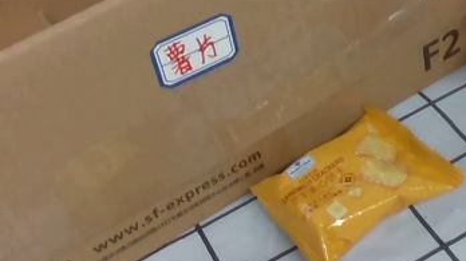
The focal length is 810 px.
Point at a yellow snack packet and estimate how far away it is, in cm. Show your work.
Location: (375, 170)
Opposite edges: (288, 234), (419, 141)
Span in pixels = √((419 − 288)² + (234 − 141)²) = 161 px
True span ≈ 7.9 cm
Depth = focal length × true span / span in pixels = 810 × 7.9 / 161 = 39.7 cm
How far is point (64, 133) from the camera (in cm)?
32.7
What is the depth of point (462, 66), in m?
0.456
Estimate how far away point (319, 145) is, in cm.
42.4
